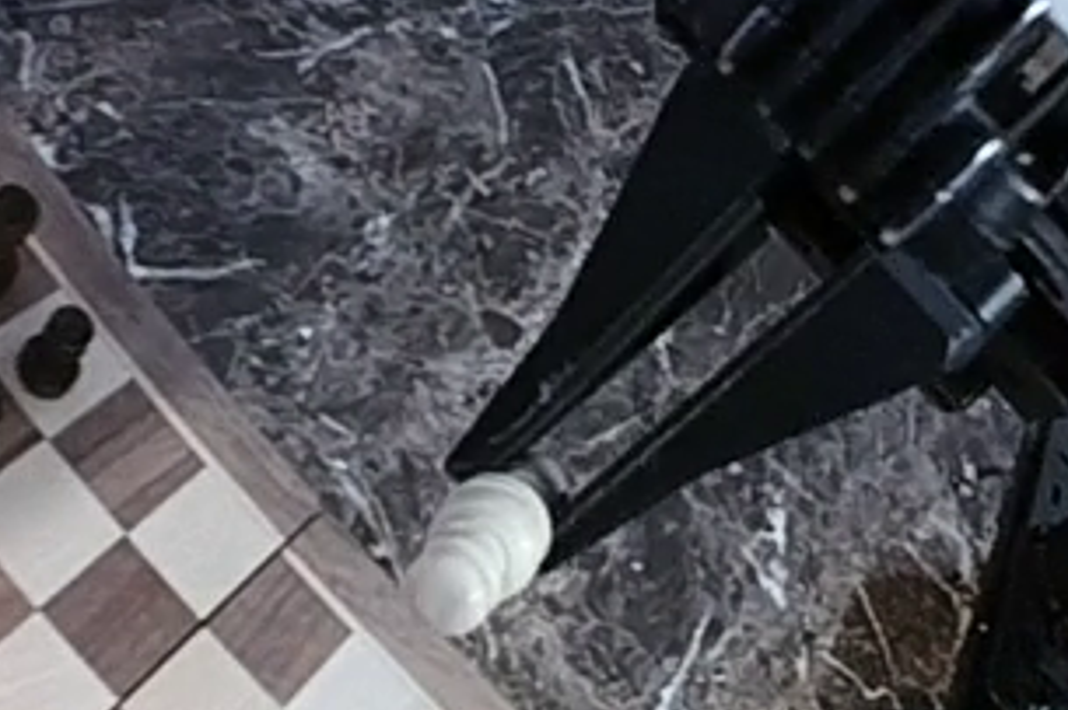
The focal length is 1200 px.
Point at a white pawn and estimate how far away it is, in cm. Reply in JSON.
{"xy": [484, 550], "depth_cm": 16.5}
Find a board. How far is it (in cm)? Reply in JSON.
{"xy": [204, 683], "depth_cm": 25.9}
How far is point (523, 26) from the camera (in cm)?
52.9
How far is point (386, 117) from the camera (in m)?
0.442
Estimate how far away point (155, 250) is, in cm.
34.5
